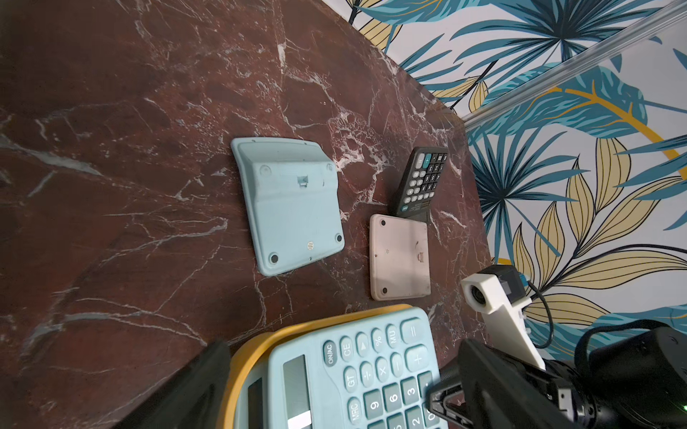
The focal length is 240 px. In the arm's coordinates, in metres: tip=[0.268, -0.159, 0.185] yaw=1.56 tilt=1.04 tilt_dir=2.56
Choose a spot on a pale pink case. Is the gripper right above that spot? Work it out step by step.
Pale pink case: at (399, 255)
Going straight down, the gripper lands at: (213, 325)
Gap right in the picture ≈ 0.245 m
Gap up in the picture ≈ 0.083 m
Picture right, in the arm's axes = (cos(yaw), sin(yaw)) = (cos(1.56), sin(1.56)) = (0.011, 1.000)
Picture up, in the arm's axes = (-sin(yaw), cos(yaw)) = (-1.000, 0.011)
Move = gap right × picture right + gap up × picture up = 0.245 × (0.011, 1.000) + 0.083 × (-1.000, 0.011) = (-0.080, 0.246) m
Target = tip + move = (0.268, -0.159) + (-0.080, 0.246) = (0.188, 0.087) m
Distance to move = √((-0.080)² + 0.246²) = 0.259 m
Lined up (within 0.02 m)? 0.259 ≥ 0.02, so no
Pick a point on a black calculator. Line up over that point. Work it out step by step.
Black calculator: at (411, 200)
Going straight down, the gripper lands at: (213, 325)
Gap right in the picture ≈ 0.273 m
Gap up in the picture ≈ 0.172 m
Picture right, in the arm's axes = (cos(yaw), sin(yaw)) = (cos(1.56), sin(1.56)) = (0.011, 1.000)
Picture up, in the arm's axes = (-sin(yaw), cos(yaw)) = (-1.000, 0.011)
Move = gap right × picture right + gap up × picture up = 0.273 × (0.011, 1.000) + 0.172 × (-1.000, 0.011) = (-0.169, 0.275) m
Target = tip + move = (0.268, -0.159) + (-0.169, 0.275) = (0.099, 0.116) m
Distance to move = √((-0.169)² + 0.275²) = 0.323 m
Already lined up (within 0.02 m)? 0.323 ≥ 0.02, so no
